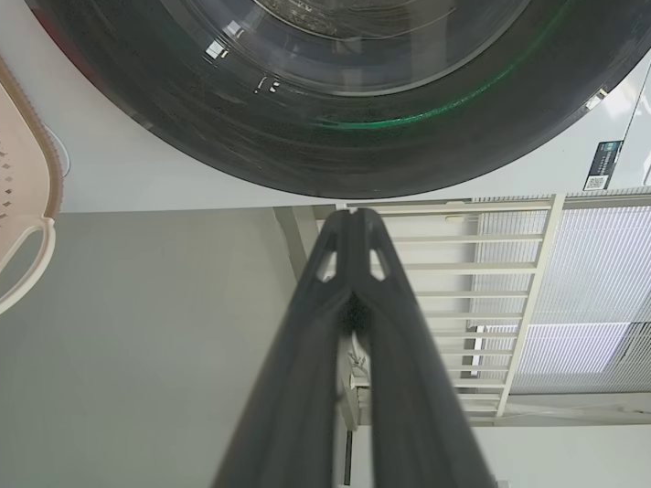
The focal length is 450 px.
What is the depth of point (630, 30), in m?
0.311
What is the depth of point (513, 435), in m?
2.555
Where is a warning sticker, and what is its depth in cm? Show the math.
Pixel: (602, 169)
Edge pixels: (594, 189), (611, 140)
Apparent size = √((611 − 594)² + (189 − 140)²) = 52 px
Real size ≈ 4.8 cm
Distance = focal length × real size ÷ apparent size = 450 × 4.8 ÷ 52 = 41.5 cm
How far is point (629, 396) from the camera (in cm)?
259.9
